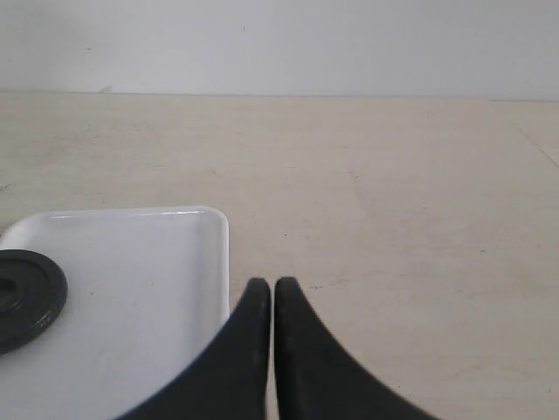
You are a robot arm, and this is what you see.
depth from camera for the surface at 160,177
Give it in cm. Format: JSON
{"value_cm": 47.1}
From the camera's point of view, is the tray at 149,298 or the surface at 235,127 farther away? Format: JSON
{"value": "surface at 235,127"}
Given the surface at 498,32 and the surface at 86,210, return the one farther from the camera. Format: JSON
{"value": "surface at 498,32"}
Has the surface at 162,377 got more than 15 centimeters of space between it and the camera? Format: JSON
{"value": true}
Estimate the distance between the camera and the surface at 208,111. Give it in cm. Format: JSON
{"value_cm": 61.1}
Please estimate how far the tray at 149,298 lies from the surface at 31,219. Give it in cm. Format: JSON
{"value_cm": 15.3}
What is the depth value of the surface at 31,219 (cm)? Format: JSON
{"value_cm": 39.7}
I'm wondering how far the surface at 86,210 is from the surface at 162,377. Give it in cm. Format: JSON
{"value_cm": 20.5}
